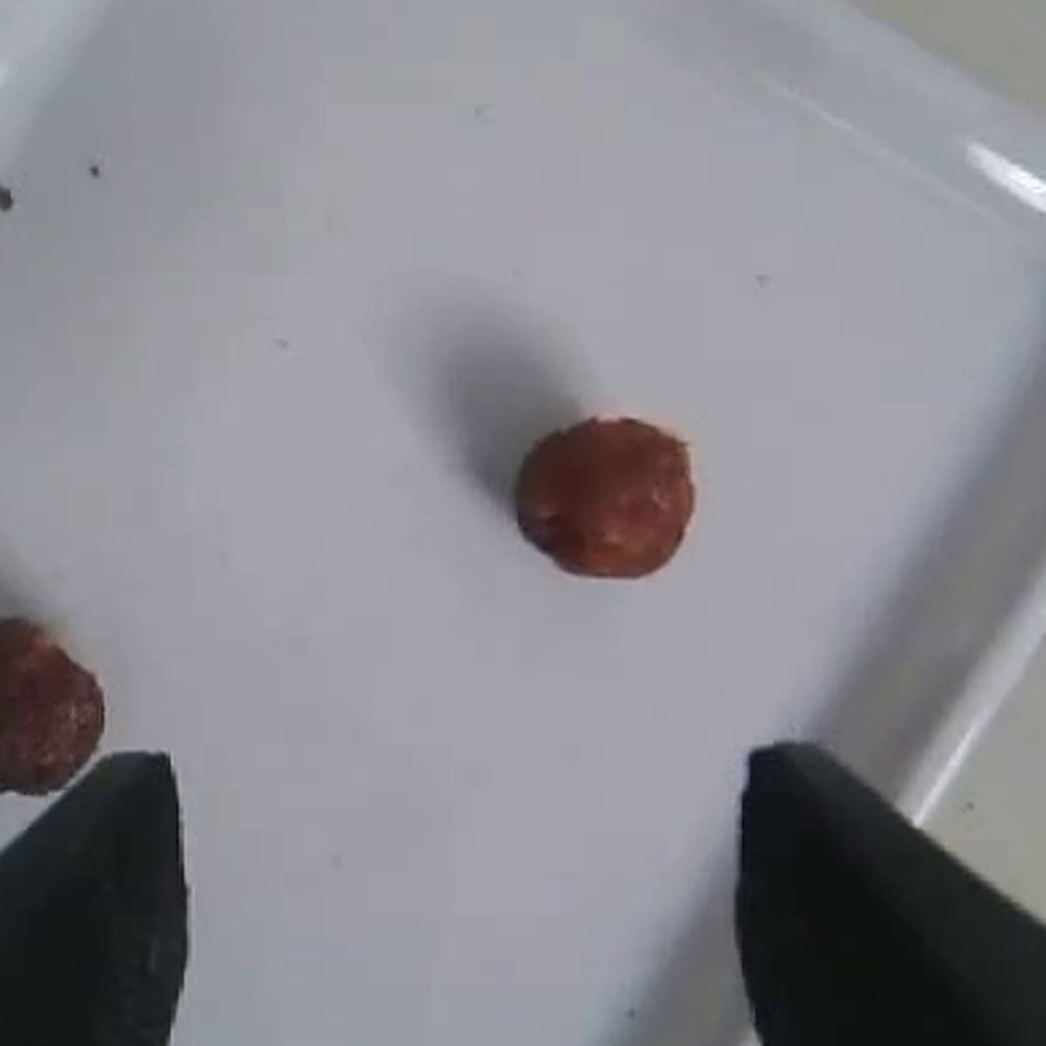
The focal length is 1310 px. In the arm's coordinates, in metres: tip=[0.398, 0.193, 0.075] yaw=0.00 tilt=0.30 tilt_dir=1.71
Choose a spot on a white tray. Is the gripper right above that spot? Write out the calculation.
White tray: at (468, 169)
Where the gripper would land: (473, 652)
Error right in the picture ≈ -0.002 m
Error up in the picture ≈ 0.079 m
Picture right, in the arm's axes = (cos(yaw), sin(yaw)) = (cos(0.00), sin(0.00)) = (1.000, 0.000)
Picture up, in the arm's axes = (-sin(yaw), cos(yaw)) = (0.000, 1.000)
Move = error right * picture right + error up * picture up = -0.002 * (1.000, 0.000) + 0.079 * (0.000, 1.000) = (-0.002, 0.079) m
New position = tip + move = (0.398, 0.193) + (-0.002, 0.079) = (0.396, 0.272) m
Distance to move = sqrt((-0.002)^2 + 0.079^2) = 0.079 m
Lined up (within 0.02 m)? 0.079 >= 0.02, so no
